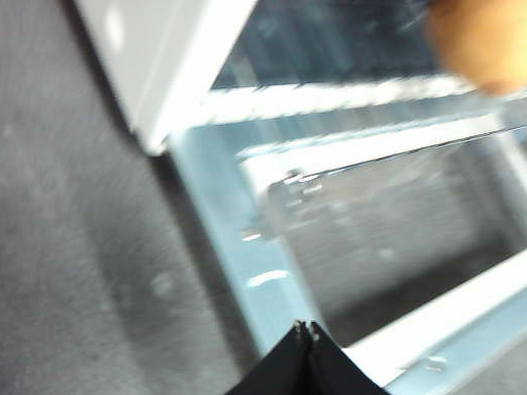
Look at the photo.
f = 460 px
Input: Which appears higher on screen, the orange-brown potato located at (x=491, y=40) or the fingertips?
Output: The orange-brown potato located at (x=491, y=40)
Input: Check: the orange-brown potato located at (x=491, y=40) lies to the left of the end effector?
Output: No
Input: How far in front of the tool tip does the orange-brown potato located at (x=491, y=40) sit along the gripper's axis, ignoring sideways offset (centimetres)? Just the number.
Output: 15.3
